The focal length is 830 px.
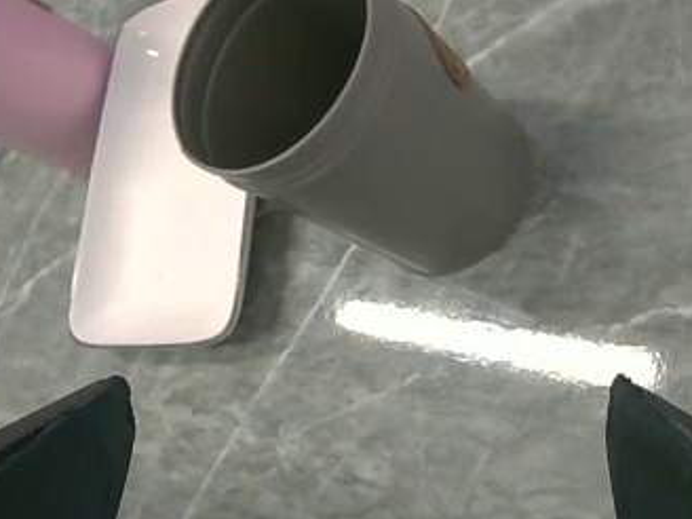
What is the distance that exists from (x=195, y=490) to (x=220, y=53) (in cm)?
26.7

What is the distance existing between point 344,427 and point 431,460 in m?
0.059

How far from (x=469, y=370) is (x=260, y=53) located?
0.188 meters

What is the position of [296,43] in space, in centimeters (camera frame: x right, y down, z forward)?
(-2.3, -10.4, 40.8)

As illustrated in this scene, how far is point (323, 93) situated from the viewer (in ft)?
1.445

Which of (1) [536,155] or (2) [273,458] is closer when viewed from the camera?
(1) [536,155]

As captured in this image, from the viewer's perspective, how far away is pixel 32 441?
0.368 ft

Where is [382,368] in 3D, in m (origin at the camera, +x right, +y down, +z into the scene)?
(0.021, 0.060, 0.455)

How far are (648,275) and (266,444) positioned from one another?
0.780 ft

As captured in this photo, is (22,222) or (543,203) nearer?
(543,203)

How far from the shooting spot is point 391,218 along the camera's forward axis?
1.234 feet

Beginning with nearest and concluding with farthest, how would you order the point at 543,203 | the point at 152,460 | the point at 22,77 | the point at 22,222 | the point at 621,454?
the point at 621,454
the point at 543,203
the point at 152,460
the point at 22,77
the point at 22,222

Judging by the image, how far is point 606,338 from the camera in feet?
1.269

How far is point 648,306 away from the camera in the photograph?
37.9cm

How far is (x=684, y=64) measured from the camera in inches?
15.84

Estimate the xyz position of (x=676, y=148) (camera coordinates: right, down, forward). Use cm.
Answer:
(15.9, -5.3, 39.3)

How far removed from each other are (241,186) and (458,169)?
101mm

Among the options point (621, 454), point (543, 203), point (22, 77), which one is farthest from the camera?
point (22, 77)

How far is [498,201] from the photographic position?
16.24 inches

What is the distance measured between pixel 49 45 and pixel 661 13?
40.4 cm

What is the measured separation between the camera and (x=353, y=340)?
1.546 ft

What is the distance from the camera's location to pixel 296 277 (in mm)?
507
